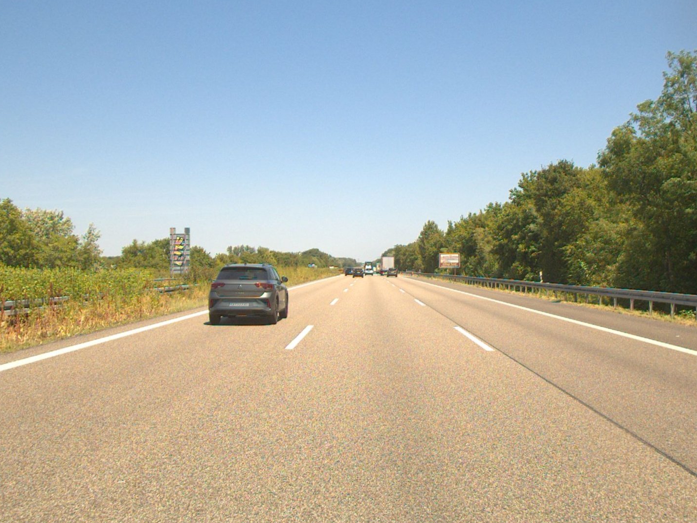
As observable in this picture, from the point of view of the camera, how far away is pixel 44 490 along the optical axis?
5.45m

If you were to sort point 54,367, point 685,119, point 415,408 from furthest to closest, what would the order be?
point 685,119 → point 54,367 → point 415,408

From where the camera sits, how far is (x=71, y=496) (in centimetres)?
534

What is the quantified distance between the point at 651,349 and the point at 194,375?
28.8 feet

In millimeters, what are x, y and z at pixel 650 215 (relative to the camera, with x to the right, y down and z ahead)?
(13401, -1955, 34466)

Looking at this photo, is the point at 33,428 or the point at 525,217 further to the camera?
the point at 525,217

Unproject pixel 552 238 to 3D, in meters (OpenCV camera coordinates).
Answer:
(14.15, -1.55, 54.16)

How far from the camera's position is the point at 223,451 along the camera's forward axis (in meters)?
6.60

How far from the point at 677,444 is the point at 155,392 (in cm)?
599

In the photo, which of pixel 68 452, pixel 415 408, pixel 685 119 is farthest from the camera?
pixel 685 119

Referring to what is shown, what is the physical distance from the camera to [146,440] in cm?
703

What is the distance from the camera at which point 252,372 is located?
11456 millimetres

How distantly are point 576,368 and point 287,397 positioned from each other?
4.98 m

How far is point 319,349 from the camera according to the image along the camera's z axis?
576 inches

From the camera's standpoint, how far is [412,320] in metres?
22.4

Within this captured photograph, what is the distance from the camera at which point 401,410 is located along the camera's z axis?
8.35 meters

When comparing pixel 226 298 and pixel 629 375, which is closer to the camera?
pixel 629 375

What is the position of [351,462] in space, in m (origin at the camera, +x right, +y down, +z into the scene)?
(0.03, 1.52, 6.28)

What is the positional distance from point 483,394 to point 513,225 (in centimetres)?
5952

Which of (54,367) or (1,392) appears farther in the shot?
(54,367)

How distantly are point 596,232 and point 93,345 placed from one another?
39.1m

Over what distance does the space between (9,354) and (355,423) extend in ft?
27.2

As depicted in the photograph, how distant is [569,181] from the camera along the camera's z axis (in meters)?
54.2
